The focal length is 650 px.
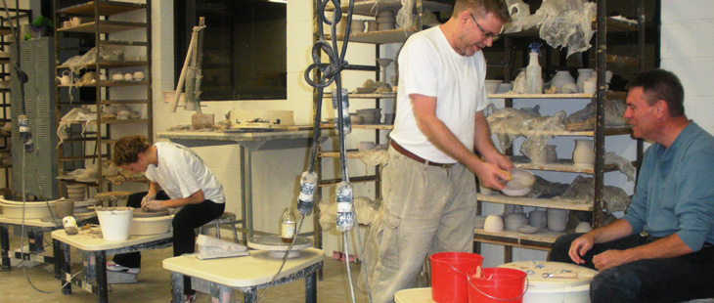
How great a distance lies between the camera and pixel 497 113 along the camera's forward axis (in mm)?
3607

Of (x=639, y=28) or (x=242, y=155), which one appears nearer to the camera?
(x=639, y=28)

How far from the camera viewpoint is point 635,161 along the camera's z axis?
3.49m

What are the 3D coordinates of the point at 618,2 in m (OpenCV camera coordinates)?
(1.39, -0.79, 3.48)

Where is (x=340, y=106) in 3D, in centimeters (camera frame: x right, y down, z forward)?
(-4, -10, 151)

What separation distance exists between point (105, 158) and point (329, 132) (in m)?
3.41

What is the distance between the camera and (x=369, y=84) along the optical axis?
409cm

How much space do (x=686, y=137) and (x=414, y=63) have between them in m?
0.98

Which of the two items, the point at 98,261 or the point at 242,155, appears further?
the point at 242,155

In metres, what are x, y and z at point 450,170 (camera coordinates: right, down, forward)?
(0.34, 0.07, 2.41)

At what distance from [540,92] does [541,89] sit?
18mm

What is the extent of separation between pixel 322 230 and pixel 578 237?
2557 millimetres

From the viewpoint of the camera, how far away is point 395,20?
3979 mm

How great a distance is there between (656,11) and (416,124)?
1.81 metres

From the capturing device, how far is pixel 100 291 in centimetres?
351

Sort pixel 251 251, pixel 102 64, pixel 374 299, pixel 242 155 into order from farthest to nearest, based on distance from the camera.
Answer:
pixel 102 64, pixel 242 155, pixel 251 251, pixel 374 299

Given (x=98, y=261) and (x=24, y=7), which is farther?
(x=24, y=7)

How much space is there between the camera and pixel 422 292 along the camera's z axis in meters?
1.99

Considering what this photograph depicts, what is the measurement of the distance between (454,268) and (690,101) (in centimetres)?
212

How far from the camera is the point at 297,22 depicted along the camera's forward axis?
502 centimetres

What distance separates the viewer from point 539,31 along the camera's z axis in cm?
348

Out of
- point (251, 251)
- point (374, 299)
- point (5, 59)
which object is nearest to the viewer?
point (374, 299)

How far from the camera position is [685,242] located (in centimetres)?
211
